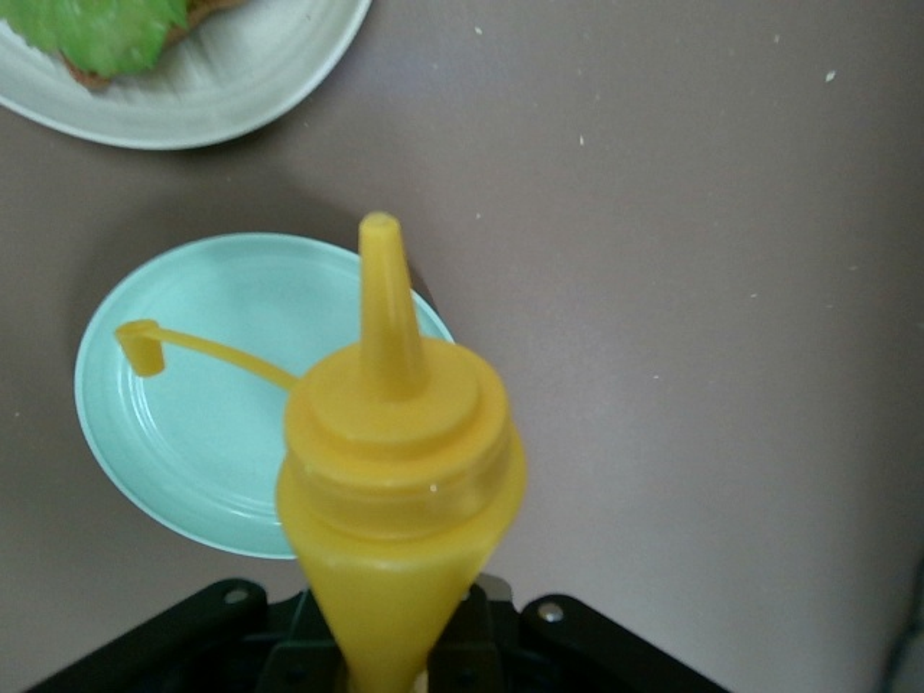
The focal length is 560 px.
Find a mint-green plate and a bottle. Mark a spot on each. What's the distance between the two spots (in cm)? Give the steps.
Mint-green plate: pixel (188, 432), depth ≈ 31.2 cm
Bottle: pixel (397, 446), depth ≈ 8.6 cm
Offset across the image ≈ 14.9 cm
Depth offset = 31.2 − 8.6 = 22.6 cm
Straight-line distance = √(offset across the image² + depth offset²) = √(14.9² + 22.6²) = 27.1 cm
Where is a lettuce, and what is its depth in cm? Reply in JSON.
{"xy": [100, 31], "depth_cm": 20.9}
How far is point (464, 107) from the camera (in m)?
0.261
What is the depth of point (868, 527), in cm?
42.0
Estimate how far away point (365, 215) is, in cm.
27.6
